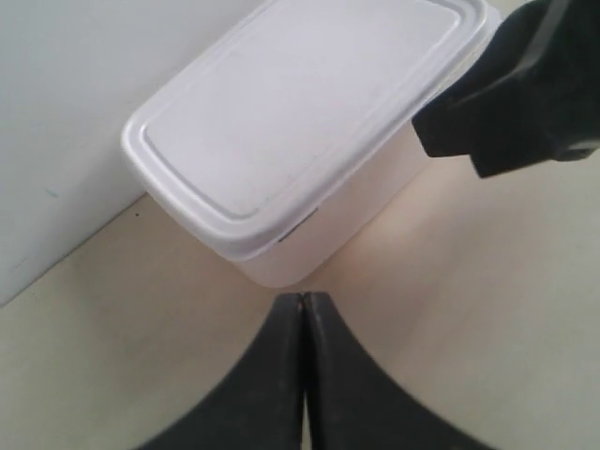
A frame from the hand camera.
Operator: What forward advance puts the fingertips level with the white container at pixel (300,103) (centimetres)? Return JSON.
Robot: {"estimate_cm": 13}
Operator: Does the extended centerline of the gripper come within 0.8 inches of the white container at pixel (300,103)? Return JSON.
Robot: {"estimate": false}
